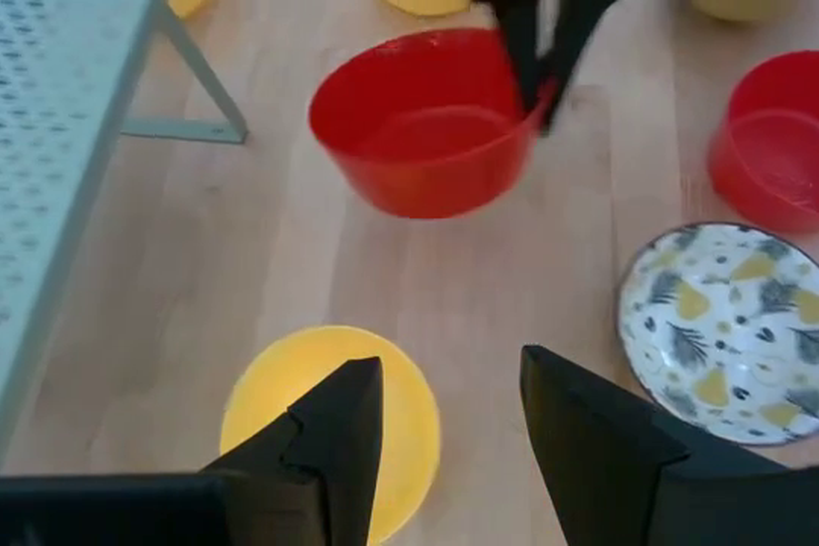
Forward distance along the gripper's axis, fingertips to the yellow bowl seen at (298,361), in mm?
About 159 millimetres.
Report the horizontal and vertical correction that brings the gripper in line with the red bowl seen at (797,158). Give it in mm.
Right 259 millimetres; up 19 millimetres.
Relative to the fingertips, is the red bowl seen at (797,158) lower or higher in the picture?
Higher.
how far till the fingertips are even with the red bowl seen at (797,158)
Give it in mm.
About 244 millimetres.
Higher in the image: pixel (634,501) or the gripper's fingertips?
The gripper's fingertips.
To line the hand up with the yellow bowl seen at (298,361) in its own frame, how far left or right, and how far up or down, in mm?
Left 72 millimetres; down 90 millimetres.
